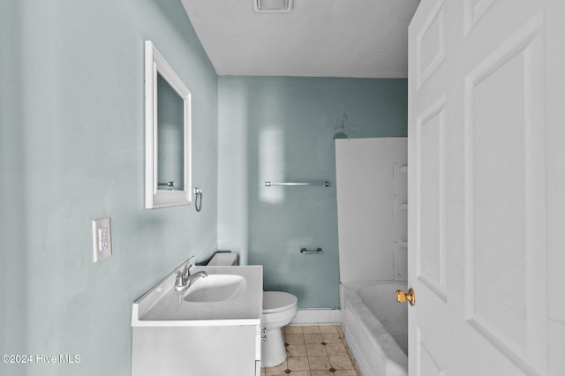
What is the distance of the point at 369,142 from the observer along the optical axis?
2941mm

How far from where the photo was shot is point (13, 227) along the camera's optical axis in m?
0.66

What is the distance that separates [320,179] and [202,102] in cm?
126

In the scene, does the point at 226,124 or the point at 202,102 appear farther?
the point at 226,124

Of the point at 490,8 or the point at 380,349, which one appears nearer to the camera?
the point at 490,8

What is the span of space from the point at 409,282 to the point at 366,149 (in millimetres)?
1893

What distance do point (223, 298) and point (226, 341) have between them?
507 mm

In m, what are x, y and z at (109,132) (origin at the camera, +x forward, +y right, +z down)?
(1.03, -0.57, -0.18)

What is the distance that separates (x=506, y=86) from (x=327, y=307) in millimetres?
2659

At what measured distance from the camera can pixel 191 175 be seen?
6.35 ft

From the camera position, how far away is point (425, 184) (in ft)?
3.45

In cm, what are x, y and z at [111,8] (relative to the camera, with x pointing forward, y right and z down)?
(104, -57, -60)

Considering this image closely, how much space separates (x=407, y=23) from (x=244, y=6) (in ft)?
3.43

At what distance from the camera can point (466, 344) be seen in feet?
2.51

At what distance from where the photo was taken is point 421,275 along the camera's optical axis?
3.54 ft

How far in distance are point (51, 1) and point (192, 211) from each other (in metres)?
1.38

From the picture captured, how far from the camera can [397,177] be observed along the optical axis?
294 cm

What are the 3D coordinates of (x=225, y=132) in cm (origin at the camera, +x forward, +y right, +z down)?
(289, -53, -51)

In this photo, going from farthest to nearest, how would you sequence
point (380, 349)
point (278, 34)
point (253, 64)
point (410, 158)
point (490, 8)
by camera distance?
point (253, 64) > point (278, 34) > point (380, 349) > point (410, 158) > point (490, 8)

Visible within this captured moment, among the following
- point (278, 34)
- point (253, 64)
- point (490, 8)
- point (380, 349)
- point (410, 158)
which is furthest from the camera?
point (253, 64)

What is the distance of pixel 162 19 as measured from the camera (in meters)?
1.51

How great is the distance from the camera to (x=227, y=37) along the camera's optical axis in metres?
2.21

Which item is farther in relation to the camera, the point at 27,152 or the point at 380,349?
the point at 380,349
